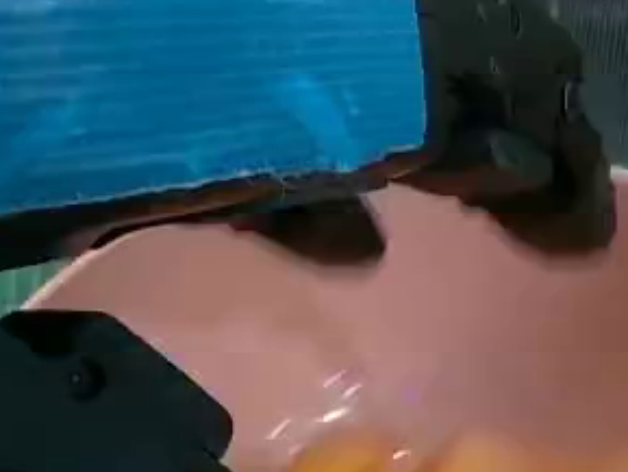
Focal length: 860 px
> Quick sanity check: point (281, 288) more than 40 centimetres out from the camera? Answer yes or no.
No.
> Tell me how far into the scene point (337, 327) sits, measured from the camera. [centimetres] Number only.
24.7
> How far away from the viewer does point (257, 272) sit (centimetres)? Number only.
23.7
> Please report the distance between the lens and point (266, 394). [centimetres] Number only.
24.0
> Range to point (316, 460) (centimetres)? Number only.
23.6
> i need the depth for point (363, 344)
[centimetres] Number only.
24.8
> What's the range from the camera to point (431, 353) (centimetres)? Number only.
24.7
